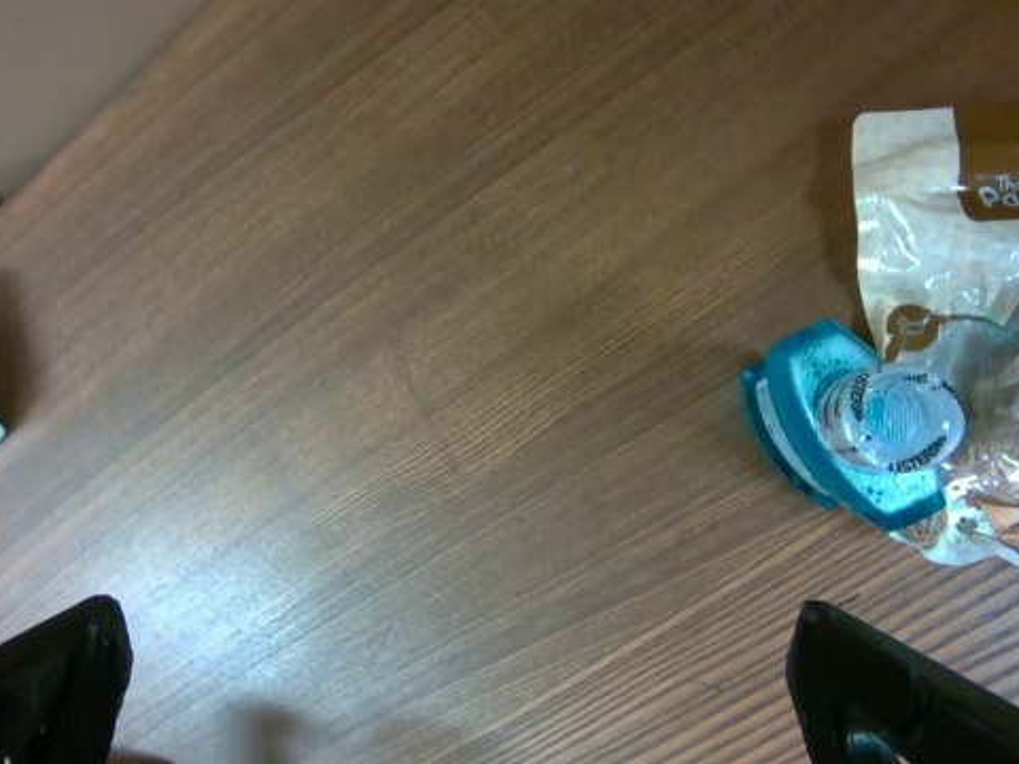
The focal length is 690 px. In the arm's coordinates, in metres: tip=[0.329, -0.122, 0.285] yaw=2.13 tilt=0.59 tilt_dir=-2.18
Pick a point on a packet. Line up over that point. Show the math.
Packet: pixel (1000, 226)
Where the gripper would land: (599, 503)
Error right in the picture: about 0.185 m
Error up in the picture: about 0.130 m
Picture right, in the arm's axes = (cos(yaw), sin(yaw)) = (cos(2.13), sin(2.13)) = (-0.531, 0.848)
Picture up, in the arm's axes = (-sin(yaw), cos(yaw)) = (-0.848, -0.531)
Move = error right * picture right + error up * picture up = 0.185 * (-0.531, 0.848) + 0.130 * (-0.848, -0.531) = (-0.208, 0.088) m
Goal = tip + move = (0.329, -0.122) + (-0.208, 0.088) = (0.121, -0.034) m
Distance to move = sqrt((-0.208)^2 + 0.088^2) = 0.226 m
Lined up before moving (within 0.02 m)? 0.226 >= 0.02, so no
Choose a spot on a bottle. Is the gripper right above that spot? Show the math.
Bottle: pixel (854, 417)
Where the gripper would land: (599, 503)
Error right in the picture: about 0.084 m
Error up in the picture: about 0.036 m
Picture right, in the arm's axes = (cos(yaw), sin(yaw)) = (cos(2.13), sin(2.13)) = (-0.531, 0.848)
Picture up, in the arm's axes = (-sin(yaw), cos(yaw)) = (-0.848, -0.531)
Move = error right * picture right + error up * picture up = 0.084 * (-0.531, 0.848) + 0.036 * (-0.848, -0.531) = (-0.075, 0.052) m
Goal = tip + move = (0.329, -0.122) + (-0.075, 0.052) = (0.254, -0.070) m
Distance to move = sqrt((-0.075)^2 + 0.052^2) = 0.091 m
Lined up (within 0.02 m)? 0.091 >= 0.02, so no
